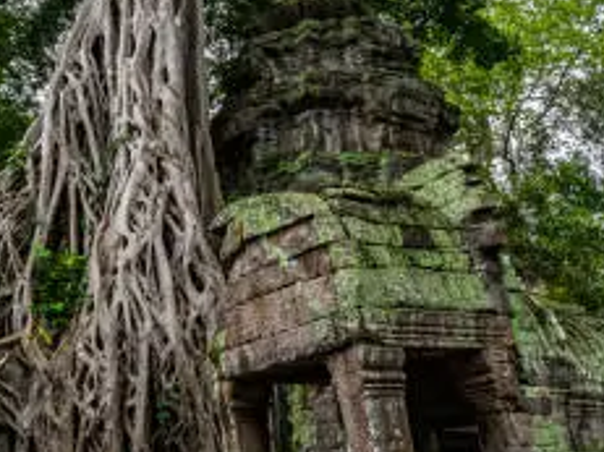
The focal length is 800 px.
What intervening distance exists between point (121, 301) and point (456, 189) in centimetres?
268

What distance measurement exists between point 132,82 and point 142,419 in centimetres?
312

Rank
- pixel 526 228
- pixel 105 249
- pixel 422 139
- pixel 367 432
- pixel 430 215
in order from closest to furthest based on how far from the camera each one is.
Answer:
pixel 367 432
pixel 430 215
pixel 105 249
pixel 422 139
pixel 526 228

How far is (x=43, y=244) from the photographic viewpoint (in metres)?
7.06

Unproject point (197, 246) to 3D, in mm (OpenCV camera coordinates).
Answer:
(-870, 163, 6529)

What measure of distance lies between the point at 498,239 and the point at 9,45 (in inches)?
369

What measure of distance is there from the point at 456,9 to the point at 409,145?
9.13 ft

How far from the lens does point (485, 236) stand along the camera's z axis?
5.90 meters

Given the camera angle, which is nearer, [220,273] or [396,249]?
[396,249]

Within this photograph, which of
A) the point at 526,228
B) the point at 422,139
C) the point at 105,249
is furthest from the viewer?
the point at 526,228

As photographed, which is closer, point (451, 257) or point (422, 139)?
point (451, 257)

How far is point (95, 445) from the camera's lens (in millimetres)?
6084

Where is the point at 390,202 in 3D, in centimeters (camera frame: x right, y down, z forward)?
(52, -17, 524)

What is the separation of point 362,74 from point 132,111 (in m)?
4.50

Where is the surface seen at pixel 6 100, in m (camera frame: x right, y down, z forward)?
(-5.54, -2.33, 14.10)

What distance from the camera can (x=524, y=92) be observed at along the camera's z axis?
19903mm

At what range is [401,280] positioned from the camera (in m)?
4.82

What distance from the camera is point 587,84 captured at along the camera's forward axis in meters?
19.6

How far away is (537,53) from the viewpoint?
19.5 m

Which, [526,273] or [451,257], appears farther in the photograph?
[526,273]

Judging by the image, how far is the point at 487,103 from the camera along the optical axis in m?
19.9

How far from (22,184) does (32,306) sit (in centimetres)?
158

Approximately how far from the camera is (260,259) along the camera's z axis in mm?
5220
